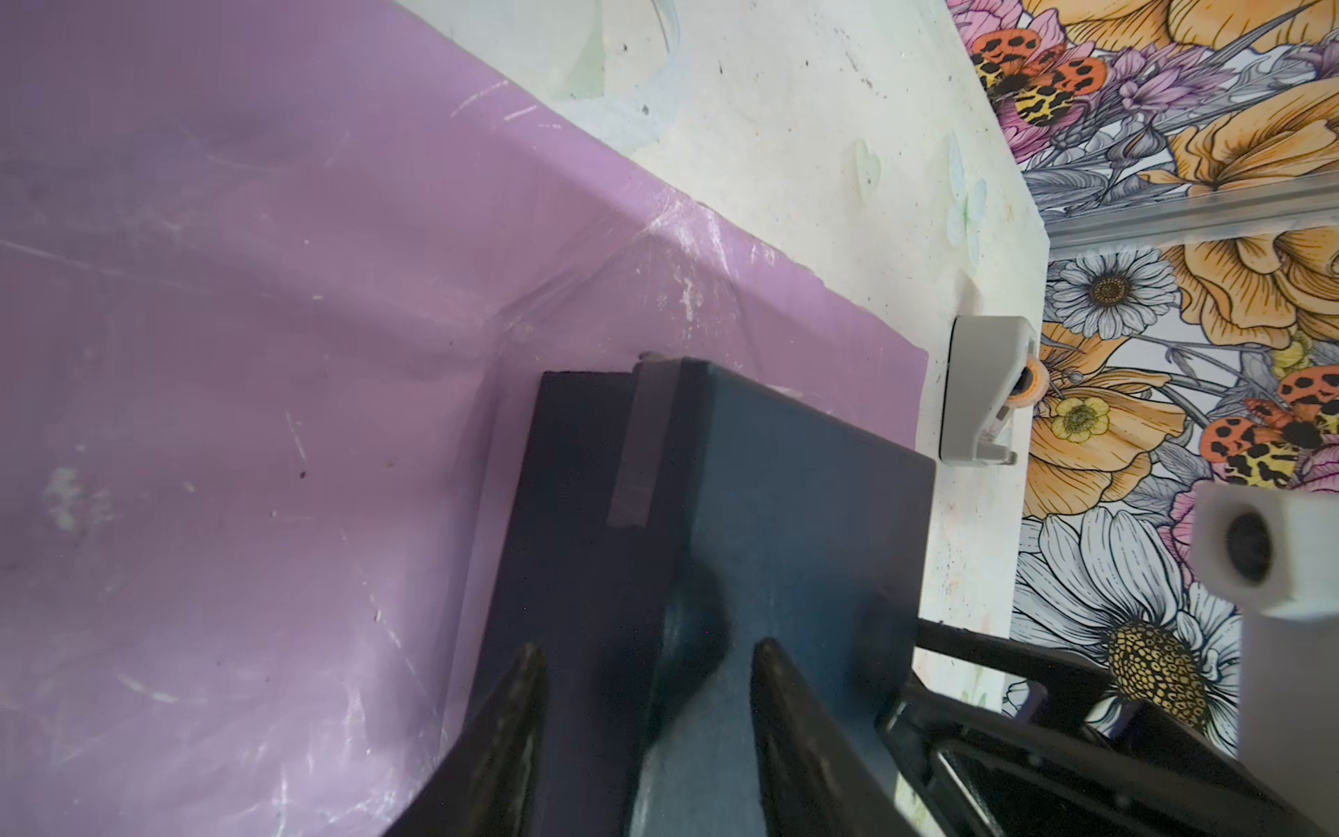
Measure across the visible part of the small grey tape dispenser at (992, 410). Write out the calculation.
True size ≈ 11.4 cm
Endpoints: (987, 466), (1003, 316)
Size in the image = √((1003 − 987)² + (466 − 316)²) = 151 px
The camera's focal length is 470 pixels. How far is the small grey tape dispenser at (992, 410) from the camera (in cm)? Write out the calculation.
Distance = focal length × true size / size in the image = 470 × 11.4 / 151 = 35.5 cm
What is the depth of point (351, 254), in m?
0.117
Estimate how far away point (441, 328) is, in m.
0.132
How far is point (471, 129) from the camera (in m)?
0.135
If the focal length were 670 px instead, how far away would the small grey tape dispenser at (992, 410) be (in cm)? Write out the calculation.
Distance = focal length × true size / size in the image = 670 × 11.4 / 151 = 50.6 cm
